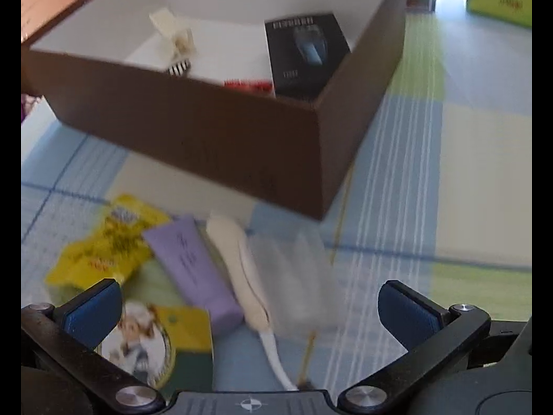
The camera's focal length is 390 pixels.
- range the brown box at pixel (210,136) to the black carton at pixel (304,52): 14.4 cm
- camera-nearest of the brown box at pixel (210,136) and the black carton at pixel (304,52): the brown box
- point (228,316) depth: 24.8 cm
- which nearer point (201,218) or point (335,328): point (335,328)
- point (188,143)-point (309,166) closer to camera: point (309,166)
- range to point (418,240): 28.4 cm
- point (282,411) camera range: 5.6 cm
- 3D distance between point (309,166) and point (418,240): 10.7 cm
